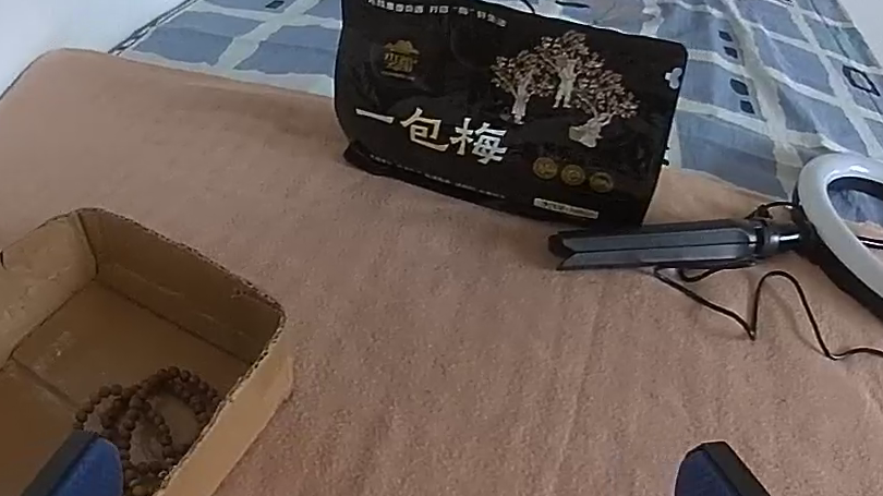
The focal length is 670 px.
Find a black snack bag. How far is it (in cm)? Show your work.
Pixel: (486, 101)
Edges: (336, 67), (666, 143)
Size in the image = sqrt((666 - 336)^2 + (143 - 67)^2) = 339 px
Actual size ≈ 23.5 cm
Depth = focal length * actual size / size in the image = 670 * 23.5 / 339 = 46.4 cm
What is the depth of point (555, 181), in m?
0.456
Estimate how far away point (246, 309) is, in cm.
34.1
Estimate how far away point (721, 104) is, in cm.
68.1
